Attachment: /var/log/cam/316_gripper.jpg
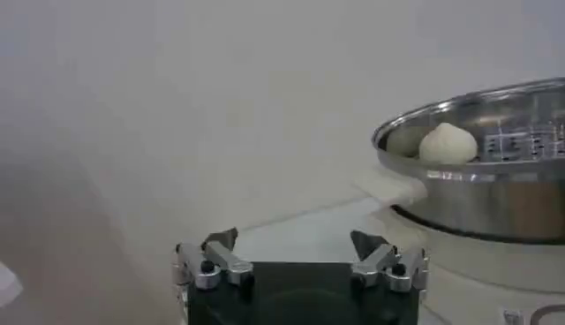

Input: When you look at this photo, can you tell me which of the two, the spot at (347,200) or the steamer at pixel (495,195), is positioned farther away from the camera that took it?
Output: The spot at (347,200)
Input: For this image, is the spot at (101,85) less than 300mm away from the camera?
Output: No
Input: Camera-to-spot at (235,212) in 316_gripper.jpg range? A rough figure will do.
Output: Roughly 712mm
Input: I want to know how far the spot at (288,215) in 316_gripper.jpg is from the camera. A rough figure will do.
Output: Roughly 717mm
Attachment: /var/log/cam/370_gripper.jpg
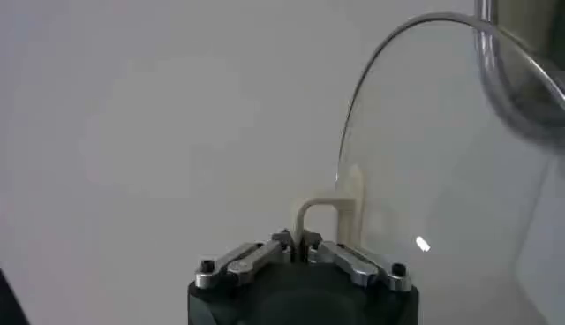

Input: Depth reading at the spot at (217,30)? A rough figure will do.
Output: Roughly 487mm
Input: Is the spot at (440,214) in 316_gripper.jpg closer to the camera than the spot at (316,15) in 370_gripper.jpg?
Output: Yes
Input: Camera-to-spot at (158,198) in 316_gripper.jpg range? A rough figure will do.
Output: Roughly 694mm
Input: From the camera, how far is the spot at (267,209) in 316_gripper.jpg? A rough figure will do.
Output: Roughly 712mm
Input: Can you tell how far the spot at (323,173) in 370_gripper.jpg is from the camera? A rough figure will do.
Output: Roughly 546mm
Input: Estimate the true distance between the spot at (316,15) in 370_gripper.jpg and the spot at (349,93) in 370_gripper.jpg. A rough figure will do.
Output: Roughly 134mm
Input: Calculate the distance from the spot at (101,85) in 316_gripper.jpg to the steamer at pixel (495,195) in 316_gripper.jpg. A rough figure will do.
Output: Roughly 688mm
